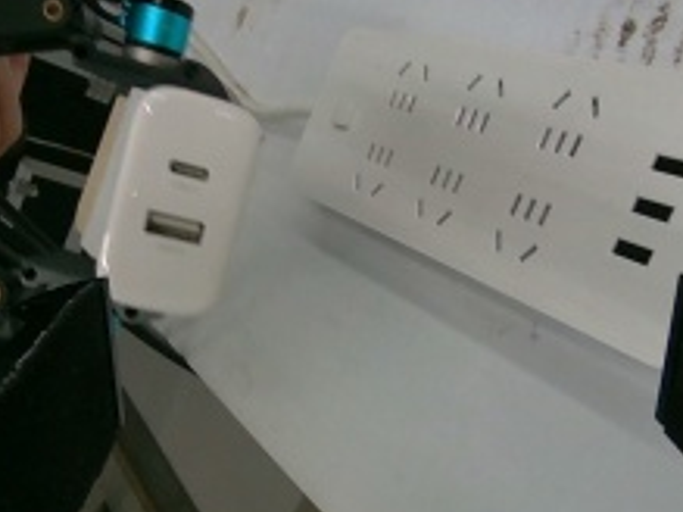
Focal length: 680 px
In this picture, how far from the camera is the point at (x=288, y=448)?
[a] 59.1 centimetres
[b] 34.1 centimetres
[b]
Say the depth of the point at (x=516, y=316).
[a] 12.0 centimetres
[b] 26.6 centimetres
[c] 17.9 centimetres
[b]
Assess if the point at (x=634, y=132) is at a larger distance from the camera than the point at (x=126, y=494).
[a] Yes
[b] No
[b]
Depth estimate for the point at (x=226, y=251), please.
[a] 14.5 centimetres
[b] 27.0 centimetres
[c] 7.7 centimetres
[d] 4.1 centimetres
[a]
At what distance from the camera does the point at (x=176, y=501) appear?
[a] 162.2 centimetres
[b] 290.9 centimetres
[a]
Quick sanity check: the point at (x=54, y=320) more than 15 centimetres out from the camera?
[a] Yes
[b] No
[b]
what is distance between the point at (x=634, y=132) and the point at (x=176, y=501)
[a] 326.3 centimetres
[b] 657.8 centimetres
[c] 1326.0 centimetres
[d] 161.9 centimetres
[d]
